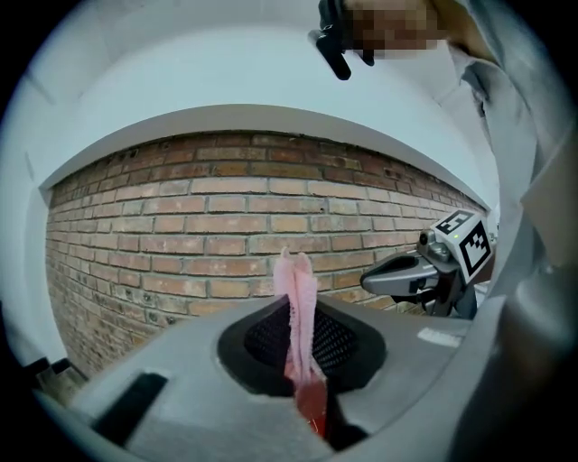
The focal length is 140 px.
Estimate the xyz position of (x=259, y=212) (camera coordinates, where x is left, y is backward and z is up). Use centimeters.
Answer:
(9.3, -38.4, 4.9)

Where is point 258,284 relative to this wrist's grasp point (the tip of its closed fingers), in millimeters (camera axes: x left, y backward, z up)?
(100, -247, -100)

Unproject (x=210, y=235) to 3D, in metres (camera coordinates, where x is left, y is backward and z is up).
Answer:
(0.228, -0.351, -0.018)

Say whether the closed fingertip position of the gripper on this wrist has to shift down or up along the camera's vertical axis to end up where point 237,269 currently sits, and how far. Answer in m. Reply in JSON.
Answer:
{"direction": "down", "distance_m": 0.057}

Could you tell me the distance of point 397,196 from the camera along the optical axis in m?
0.50

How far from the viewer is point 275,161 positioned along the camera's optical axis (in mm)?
412

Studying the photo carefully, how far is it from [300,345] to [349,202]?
0.45 metres

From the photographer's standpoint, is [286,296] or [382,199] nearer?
[286,296]

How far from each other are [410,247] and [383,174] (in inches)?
13.35

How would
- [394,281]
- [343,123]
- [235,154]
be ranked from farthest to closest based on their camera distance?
[235,154] → [343,123] → [394,281]

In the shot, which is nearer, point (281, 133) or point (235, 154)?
point (235, 154)

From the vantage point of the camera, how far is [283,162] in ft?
1.36

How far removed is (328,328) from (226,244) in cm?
35.0

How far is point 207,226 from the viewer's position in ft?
1.15

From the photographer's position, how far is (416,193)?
0.54m

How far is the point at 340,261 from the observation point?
40.9 cm

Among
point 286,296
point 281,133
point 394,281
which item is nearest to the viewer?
point 286,296

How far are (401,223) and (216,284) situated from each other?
71.1 centimetres

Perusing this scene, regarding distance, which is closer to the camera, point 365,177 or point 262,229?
point 262,229

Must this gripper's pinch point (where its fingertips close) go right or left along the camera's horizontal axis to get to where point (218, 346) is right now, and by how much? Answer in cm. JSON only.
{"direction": "left", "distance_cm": 3.7}

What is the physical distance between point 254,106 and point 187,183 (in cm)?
29.9

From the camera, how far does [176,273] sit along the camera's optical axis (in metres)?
0.32

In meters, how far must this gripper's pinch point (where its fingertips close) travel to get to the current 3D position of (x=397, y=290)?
0.14

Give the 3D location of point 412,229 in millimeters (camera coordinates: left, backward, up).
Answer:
(-541, -497, -1)

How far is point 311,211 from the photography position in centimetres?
41.2

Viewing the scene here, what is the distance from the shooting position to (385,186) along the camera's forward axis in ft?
1.61

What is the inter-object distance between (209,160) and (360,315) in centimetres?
51.1
